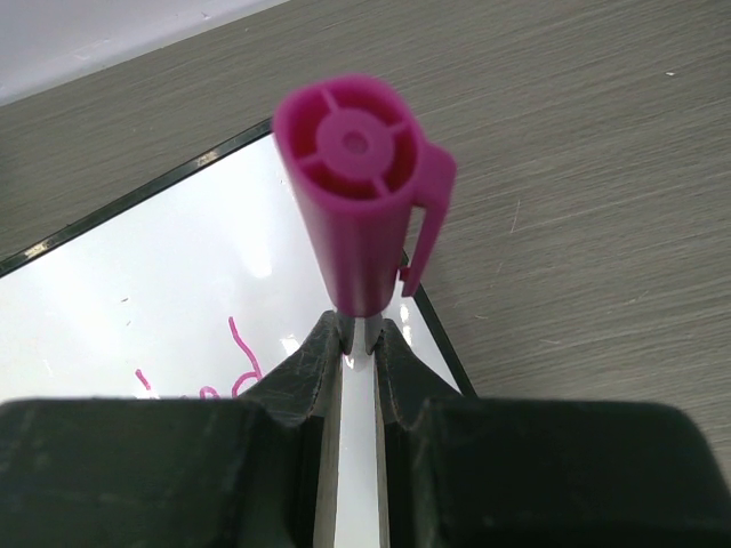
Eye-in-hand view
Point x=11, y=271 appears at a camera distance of 17.6 cm.
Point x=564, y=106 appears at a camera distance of 35.0 cm.
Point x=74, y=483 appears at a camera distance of 3.1 cm.
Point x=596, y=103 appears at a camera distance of 34.5 cm.
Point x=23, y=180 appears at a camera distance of 47.1 cm.
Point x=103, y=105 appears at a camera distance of 48.3 cm.
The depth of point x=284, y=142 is 5.9 cm.
